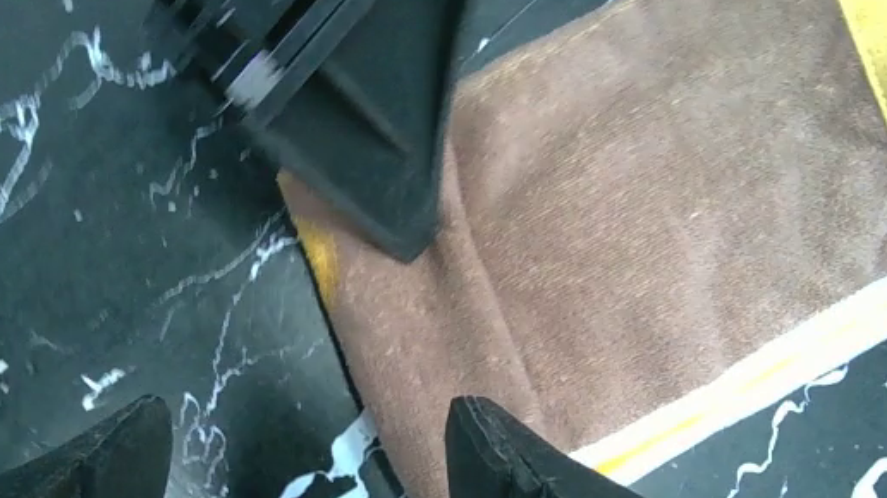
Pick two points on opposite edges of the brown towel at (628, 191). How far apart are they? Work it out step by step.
Real size: about 12.9 cm
Edge pixels: (546, 38), (749, 413)
Apparent size = sqrt((749 - 546)^2 + (413 - 38)^2) = 426 px
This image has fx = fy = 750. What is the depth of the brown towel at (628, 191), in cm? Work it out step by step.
Depth = focal length * real size / apparent size = 750 * 12.9 / 426 = 22.7 cm
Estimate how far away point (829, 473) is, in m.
0.239
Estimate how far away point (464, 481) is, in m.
0.126
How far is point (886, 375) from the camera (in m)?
0.242
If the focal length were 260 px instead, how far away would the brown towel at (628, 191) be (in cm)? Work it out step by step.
Depth = focal length * real size / apparent size = 260 * 12.9 / 426 = 7.9 cm
